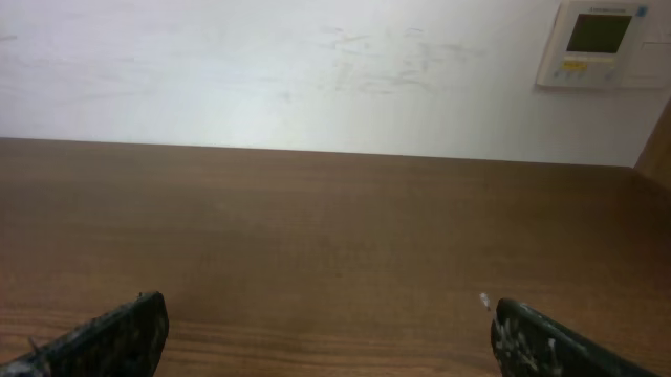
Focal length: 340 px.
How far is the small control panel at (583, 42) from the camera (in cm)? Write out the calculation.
Actual span ≈ 14.7 cm
Opposite edges: (549, 41), (636, 46)
Span in the image = sqrt((636 - 549)^2 + (46 - 41)^2) = 87 px
Distance from the camera = focal length * actual span / span in the image = 340 * 14.7 / 87 = 57.4 cm
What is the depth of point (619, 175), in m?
0.604
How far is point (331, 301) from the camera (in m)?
0.317
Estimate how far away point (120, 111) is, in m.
0.599
